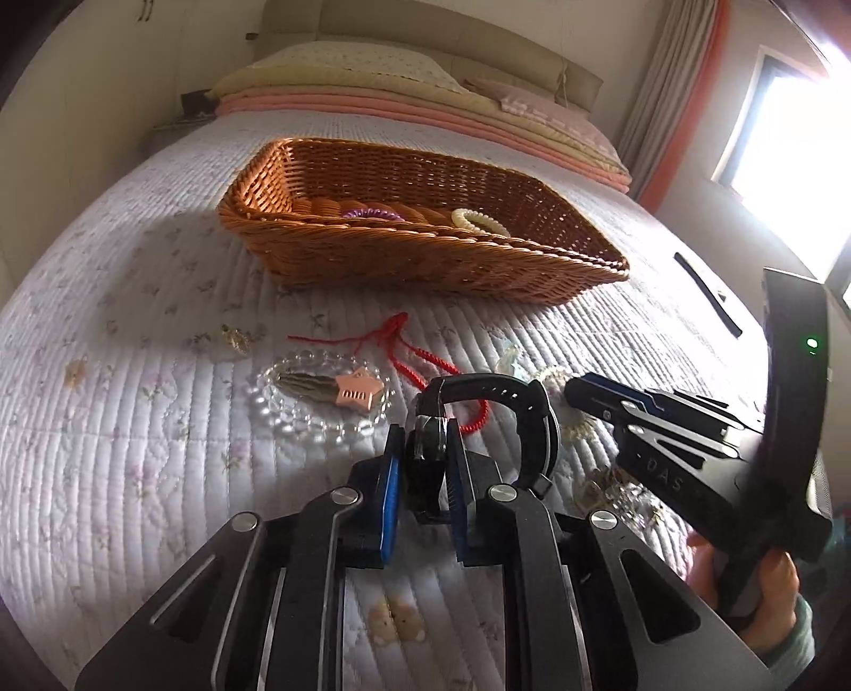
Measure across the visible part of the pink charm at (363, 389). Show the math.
Actual size ≈ 2.1 cm
Edge pixels: (336, 383), (379, 393)
Apparent size = sqrt((379 - 336)^2 + (393 - 383)^2) = 44 px
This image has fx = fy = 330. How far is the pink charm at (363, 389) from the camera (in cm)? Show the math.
Distance from the camera = focal length * actual size / apparent size = 330 * 2.1 / 44 = 15.8 cm
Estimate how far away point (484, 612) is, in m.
0.10
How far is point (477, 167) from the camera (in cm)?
29.4
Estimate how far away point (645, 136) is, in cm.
143.3
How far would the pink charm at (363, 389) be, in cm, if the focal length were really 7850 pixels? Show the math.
Distance from the camera = focal length * actual size / apparent size = 7850 * 2.1 / 44 = 374.7 cm
